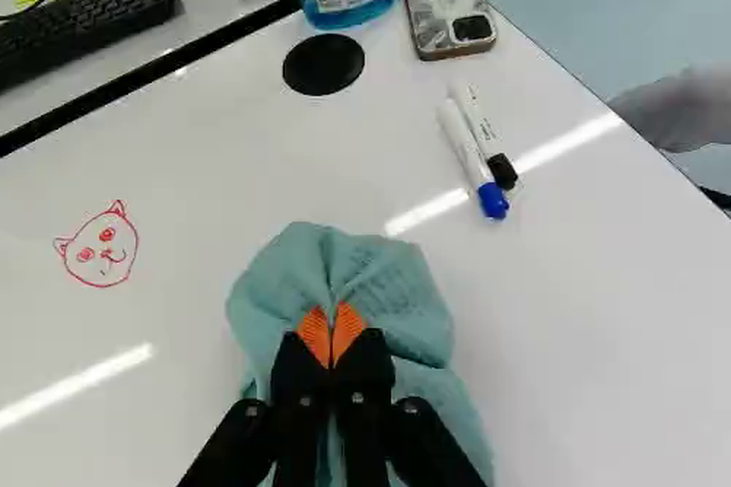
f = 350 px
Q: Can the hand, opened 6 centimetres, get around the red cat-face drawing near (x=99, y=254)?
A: no
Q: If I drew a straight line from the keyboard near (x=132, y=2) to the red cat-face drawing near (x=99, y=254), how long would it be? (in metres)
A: ~0.327 metres
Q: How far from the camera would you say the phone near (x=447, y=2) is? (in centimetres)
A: ~37.0 centimetres
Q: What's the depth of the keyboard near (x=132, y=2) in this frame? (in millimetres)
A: ~422 millimetres
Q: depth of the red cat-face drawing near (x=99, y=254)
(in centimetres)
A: ~33.0 centimetres
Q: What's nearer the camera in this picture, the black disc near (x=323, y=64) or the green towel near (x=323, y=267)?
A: the green towel
